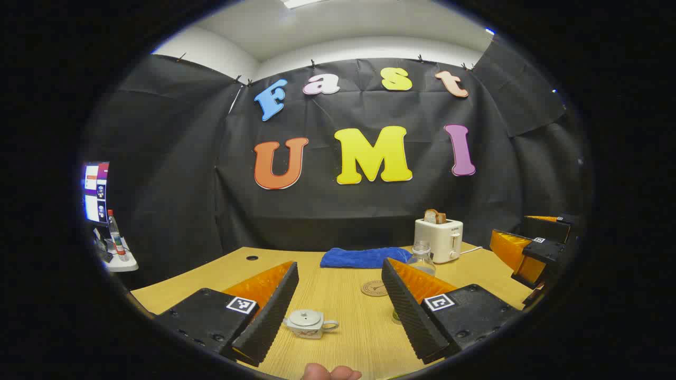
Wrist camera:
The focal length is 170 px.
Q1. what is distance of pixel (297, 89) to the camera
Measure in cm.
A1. The depth is 83.0 cm.

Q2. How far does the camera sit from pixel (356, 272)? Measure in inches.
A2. Around 18.8 in.

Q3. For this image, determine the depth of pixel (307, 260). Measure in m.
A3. It's 0.591 m away.

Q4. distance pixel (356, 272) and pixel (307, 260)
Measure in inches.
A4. ~8.2 in

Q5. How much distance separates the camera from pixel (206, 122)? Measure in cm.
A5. It's 69.0 cm away.

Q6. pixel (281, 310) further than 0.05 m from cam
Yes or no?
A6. Yes.

